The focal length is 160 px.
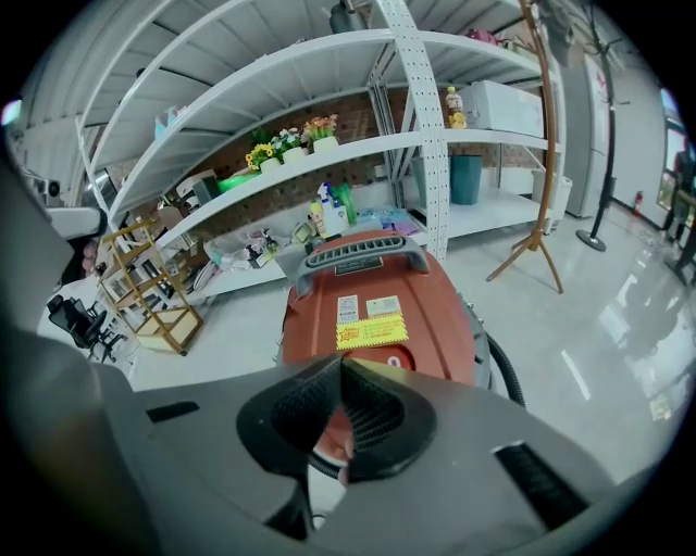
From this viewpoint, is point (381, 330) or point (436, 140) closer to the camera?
point (381, 330)

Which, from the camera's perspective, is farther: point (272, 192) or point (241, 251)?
point (272, 192)

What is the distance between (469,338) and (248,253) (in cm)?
101.2

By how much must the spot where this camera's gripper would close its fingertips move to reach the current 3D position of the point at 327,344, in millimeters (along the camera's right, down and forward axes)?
(-8, 8, 36)

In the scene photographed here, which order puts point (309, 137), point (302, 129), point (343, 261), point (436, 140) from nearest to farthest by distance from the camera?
1. point (343, 261)
2. point (436, 140)
3. point (309, 137)
4. point (302, 129)

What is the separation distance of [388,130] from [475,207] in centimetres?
72.8

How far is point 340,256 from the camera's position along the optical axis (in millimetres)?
163

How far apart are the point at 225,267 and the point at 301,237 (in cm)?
59.7

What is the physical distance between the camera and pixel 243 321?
0.861 metres

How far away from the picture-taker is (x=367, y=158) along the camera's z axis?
101.6 cm

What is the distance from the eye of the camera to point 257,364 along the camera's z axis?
2.065ft

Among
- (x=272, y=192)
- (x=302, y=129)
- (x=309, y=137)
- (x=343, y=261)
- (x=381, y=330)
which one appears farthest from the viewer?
(x=272, y=192)

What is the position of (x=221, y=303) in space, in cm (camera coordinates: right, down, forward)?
(-93.0, 19.7, 107.7)

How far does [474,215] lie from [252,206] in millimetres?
1556

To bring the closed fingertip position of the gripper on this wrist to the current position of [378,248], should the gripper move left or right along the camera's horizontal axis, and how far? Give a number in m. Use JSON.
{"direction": "right", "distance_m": 0.041}

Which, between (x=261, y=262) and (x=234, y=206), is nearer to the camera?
(x=261, y=262)

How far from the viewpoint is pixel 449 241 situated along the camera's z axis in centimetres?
90.1

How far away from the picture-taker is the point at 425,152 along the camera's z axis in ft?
1.590

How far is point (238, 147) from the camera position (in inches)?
35.77

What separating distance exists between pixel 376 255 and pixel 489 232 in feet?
3.946

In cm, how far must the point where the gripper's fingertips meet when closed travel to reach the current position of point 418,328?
7.5

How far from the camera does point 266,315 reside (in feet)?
2.793

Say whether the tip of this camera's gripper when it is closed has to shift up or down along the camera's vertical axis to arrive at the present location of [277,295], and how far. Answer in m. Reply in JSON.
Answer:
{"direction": "down", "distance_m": 0.058}

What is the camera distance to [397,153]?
0.787 meters

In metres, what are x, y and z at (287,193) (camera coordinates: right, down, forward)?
(-0.434, -0.648, 1.157)

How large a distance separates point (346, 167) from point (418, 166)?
1.685 ft

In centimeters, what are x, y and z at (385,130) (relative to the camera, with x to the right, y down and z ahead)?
(26.7, -94.6, 83.7)
